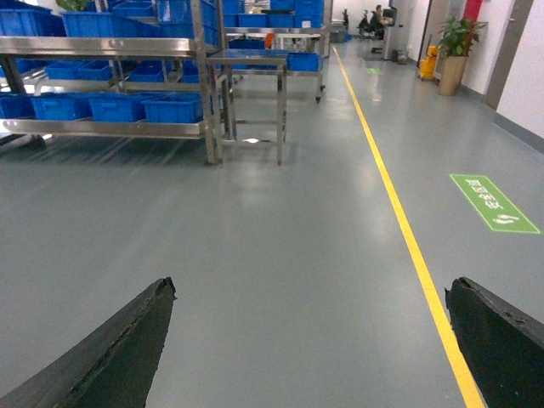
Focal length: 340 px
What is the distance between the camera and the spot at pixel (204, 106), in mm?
2425mm
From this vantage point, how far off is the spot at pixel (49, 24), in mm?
2226mm
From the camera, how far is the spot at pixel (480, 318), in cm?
8.6cm
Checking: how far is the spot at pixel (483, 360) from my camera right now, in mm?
86mm
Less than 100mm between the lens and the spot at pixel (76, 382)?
Yes
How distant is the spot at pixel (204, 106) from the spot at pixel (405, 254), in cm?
166.7cm
